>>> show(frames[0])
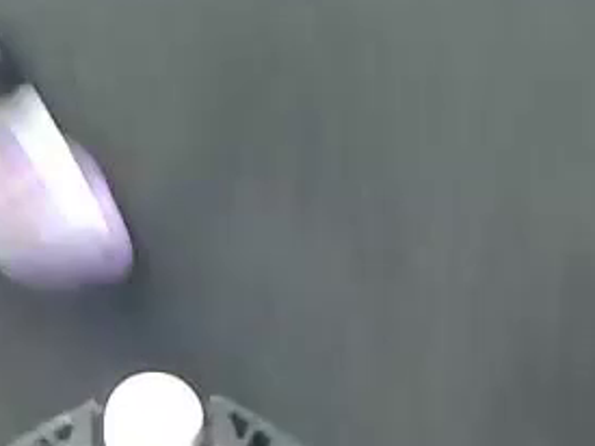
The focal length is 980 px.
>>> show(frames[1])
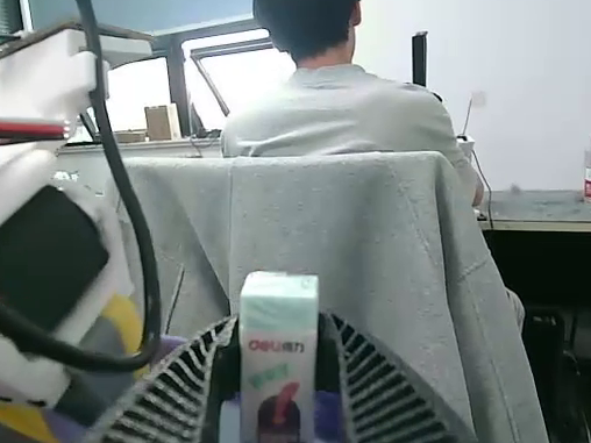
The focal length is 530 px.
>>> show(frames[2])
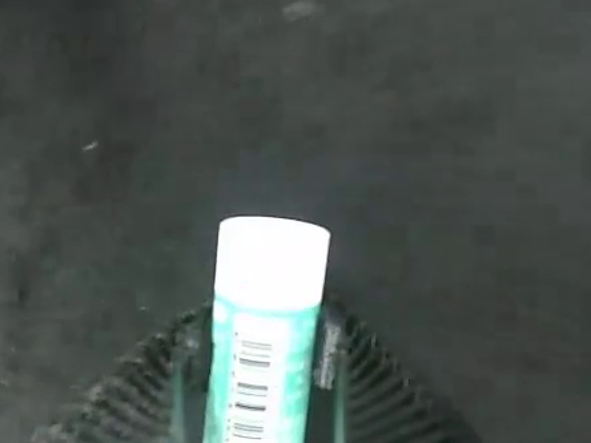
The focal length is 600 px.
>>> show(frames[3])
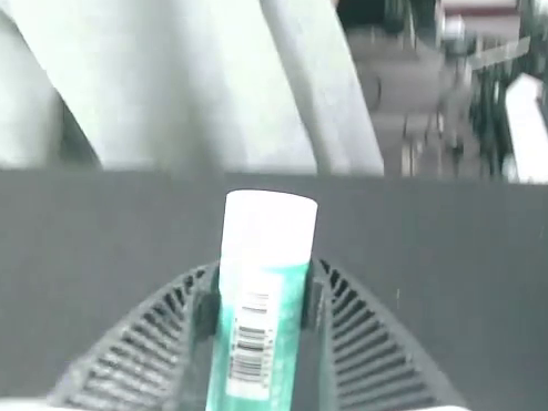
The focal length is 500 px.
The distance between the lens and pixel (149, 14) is 49.6 centimeters.
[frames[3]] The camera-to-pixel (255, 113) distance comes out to 53.4 centimeters.
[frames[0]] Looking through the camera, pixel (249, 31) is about 28.9 centimeters away.
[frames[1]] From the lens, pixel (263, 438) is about 13.0 centimeters away.
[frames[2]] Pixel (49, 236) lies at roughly 16.3 centimeters from the camera.
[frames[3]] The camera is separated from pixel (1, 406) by 41.1 centimeters.
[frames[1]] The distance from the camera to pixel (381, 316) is 60.6 centimeters.
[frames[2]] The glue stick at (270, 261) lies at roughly 12.3 centimeters from the camera.
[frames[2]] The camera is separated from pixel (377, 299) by 15.6 centimeters.
